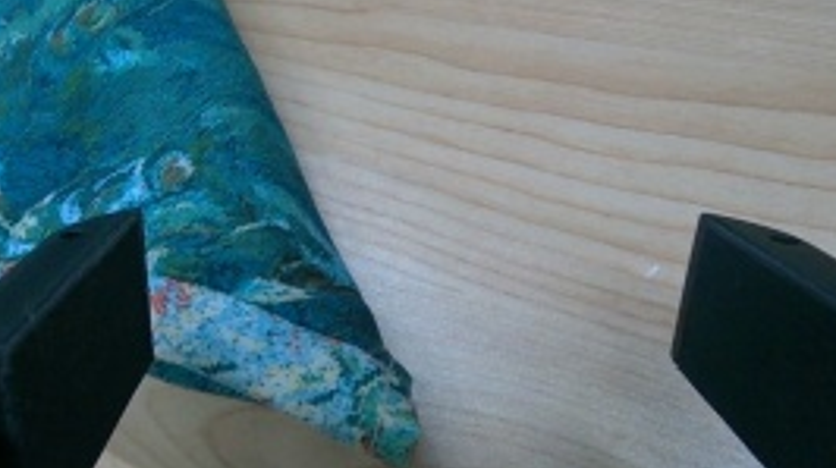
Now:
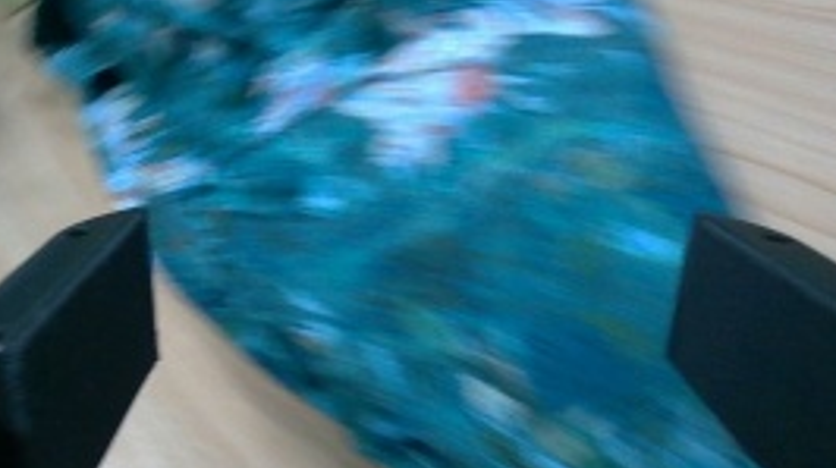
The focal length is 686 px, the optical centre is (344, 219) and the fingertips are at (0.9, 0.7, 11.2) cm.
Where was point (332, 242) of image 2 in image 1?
out of view
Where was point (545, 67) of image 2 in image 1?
out of view
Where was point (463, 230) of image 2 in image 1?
out of view
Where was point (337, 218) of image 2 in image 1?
out of view
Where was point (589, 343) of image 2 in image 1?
[66, 146]
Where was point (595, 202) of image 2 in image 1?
[91, 42]
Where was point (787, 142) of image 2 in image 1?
out of view
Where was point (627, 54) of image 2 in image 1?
out of view
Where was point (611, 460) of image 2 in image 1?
[62, 222]
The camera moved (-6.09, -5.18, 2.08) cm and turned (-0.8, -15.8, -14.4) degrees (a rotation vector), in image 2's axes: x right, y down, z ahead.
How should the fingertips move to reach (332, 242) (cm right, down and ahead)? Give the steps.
In image 1: out of view, so can't triangulate
Depth ~ 16.5 cm
Right of the camera = (x - centre x) * depth / focal length = (332 - 344) * 16.5 / 686 = -0.3 cm
Down from the camera = (y - centre y) * depth / focal length = (242 - 219) * 16.5 / 686 = 0.6 cm
Offset = (right, down, depth) - fingertips = (-0.3, 0.6, 16.5) - (0.9, 0.7, 11.2) = (-1.2, -0.1, 5.3) cm
Is that point where the fingertips would close? no
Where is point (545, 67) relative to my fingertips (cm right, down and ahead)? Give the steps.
In image 1: out of view, so can't triangulate
Depth ~ 19.1 cm
Right of the camera = (x - centre x) * depth / focal length = (545 - 344) * 19.1 / 686 = 5.6 cm
Down from the camera = (y - centre y) * depth / focal length = (67 - 219) * 19.1 / 686 = -4.2 cm
Offset = (right, down, depth) - fingertips = (5.6, -4.2, 19.1) - (0.9, 0.7, 11.2) = (4.7, -4.9, 7.9) cm
Is that point where the fingertips would close? no
